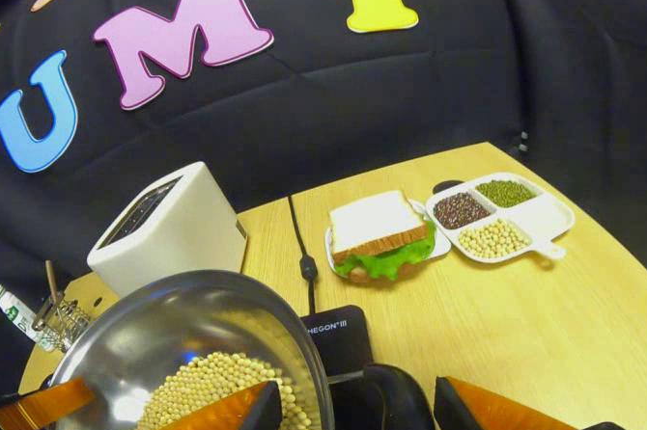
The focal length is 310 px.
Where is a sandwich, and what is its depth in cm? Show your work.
Pixel: (383, 235)
Endpoints: (331, 236), (434, 234)
Span in the image = √((434 - 331)² + (236 - 234)²) = 103 px
Actual span ≈ 10.9 cm
Distance = focal length · actual span / span in the image = 310 · 10.9 / 103 = 32.8 cm
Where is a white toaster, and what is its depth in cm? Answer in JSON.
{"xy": [178, 232], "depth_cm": 28.9}
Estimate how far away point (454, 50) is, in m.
0.525
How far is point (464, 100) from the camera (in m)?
0.607
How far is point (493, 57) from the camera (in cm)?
53.8
